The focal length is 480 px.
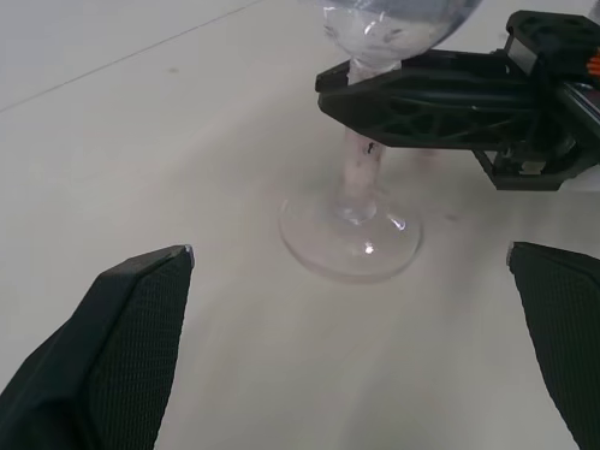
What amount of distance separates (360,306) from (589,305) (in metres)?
0.12

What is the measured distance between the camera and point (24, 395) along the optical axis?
5.8cm

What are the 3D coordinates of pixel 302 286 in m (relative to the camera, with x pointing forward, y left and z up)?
(0.192, -0.001, -0.025)

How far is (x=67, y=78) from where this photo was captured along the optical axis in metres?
0.27

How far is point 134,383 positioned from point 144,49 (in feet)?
0.91

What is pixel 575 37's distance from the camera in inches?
5.76

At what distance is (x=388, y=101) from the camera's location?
0.14 meters

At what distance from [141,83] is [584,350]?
0.26 metres

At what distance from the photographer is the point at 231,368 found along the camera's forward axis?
0.530 ft

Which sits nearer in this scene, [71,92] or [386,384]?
[386,384]

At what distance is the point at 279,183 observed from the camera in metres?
0.23

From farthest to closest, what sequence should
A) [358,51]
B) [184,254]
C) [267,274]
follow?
[267,274] > [358,51] > [184,254]

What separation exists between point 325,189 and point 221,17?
0.624 feet

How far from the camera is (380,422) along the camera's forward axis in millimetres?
157

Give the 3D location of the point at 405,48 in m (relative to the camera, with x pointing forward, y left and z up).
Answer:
(0.134, -0.030, 0.051)

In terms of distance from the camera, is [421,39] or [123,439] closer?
[123,439]

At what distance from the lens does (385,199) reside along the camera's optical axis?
230mm

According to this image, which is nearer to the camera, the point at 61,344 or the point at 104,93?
the point at 61,344

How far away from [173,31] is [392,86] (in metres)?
0.23

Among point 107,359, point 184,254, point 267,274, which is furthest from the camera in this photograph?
point 267,274

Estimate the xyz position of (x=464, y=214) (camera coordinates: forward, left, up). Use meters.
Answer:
(0.230, -0.081, 0.005)

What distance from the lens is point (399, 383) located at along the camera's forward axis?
6.60 inches

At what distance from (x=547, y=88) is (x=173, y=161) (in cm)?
16.4
